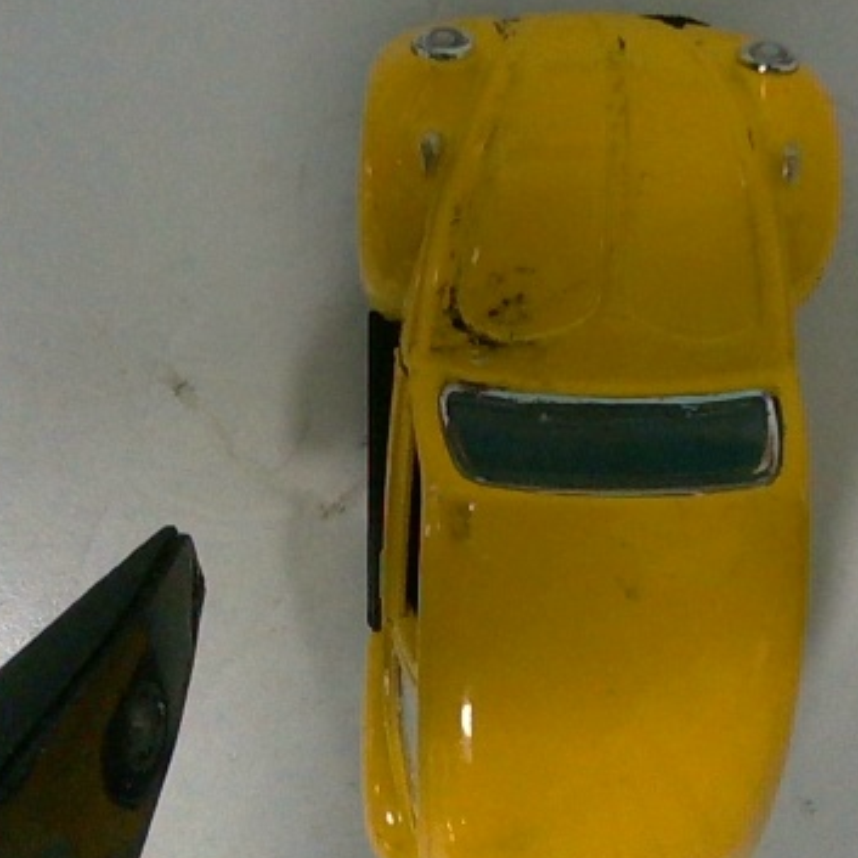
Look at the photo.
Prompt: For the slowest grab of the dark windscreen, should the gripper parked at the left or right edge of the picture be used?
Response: left

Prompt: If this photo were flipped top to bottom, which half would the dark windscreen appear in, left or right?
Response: right

